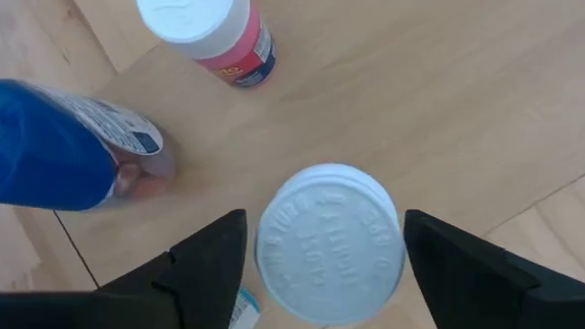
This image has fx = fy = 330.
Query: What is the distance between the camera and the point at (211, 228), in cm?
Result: The camera is 8.9 centimetres from the point at (211, 228).
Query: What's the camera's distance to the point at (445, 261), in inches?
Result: Roughly 3.2 inches from the viewpoint.
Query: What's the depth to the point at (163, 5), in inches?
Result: The depth is 4.7 inches.
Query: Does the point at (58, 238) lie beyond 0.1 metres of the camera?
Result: Yep.
